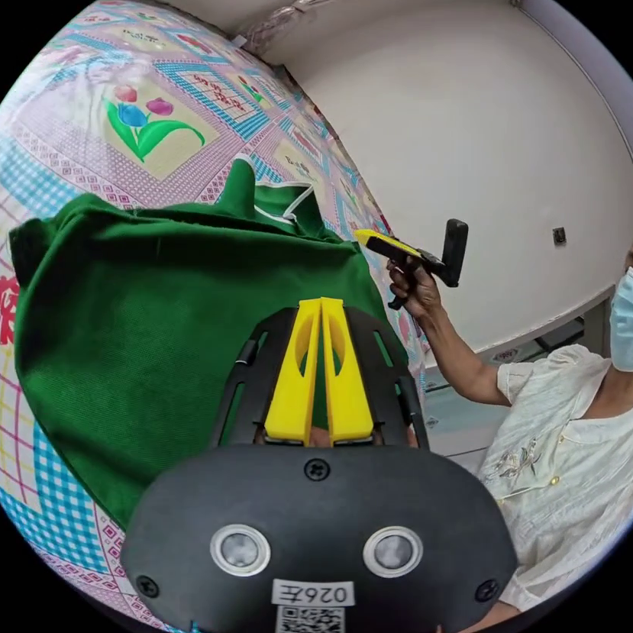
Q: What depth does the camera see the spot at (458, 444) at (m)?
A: 2.121
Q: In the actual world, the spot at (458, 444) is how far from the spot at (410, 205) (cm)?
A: 283.4
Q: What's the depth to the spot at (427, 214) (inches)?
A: 50.2
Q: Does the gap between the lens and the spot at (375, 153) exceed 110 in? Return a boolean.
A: false
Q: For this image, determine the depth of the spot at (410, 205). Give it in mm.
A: 1298
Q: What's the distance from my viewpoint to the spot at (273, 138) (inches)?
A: 19.7
